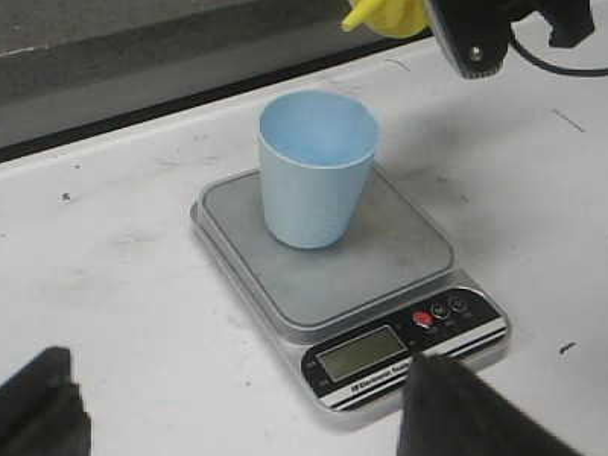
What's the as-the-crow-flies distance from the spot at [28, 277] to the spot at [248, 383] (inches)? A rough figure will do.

My estimate is 7 in.

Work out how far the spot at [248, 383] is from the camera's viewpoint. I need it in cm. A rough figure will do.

About 46 cm.

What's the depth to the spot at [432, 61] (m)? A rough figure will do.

0.75 m.

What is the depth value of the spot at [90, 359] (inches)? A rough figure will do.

Estimated at 18 in.

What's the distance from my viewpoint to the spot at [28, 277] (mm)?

That's 503 mm.

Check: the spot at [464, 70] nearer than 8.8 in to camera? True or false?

false

